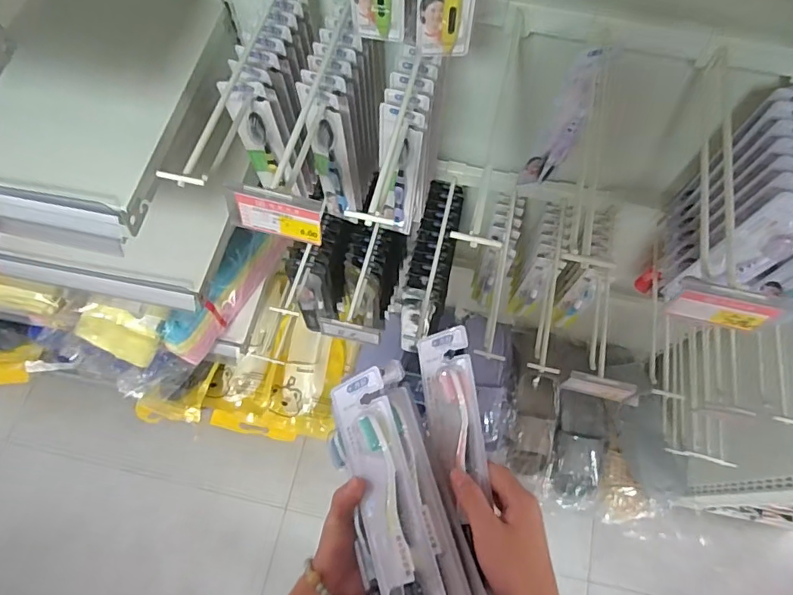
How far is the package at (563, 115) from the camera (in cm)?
61.5
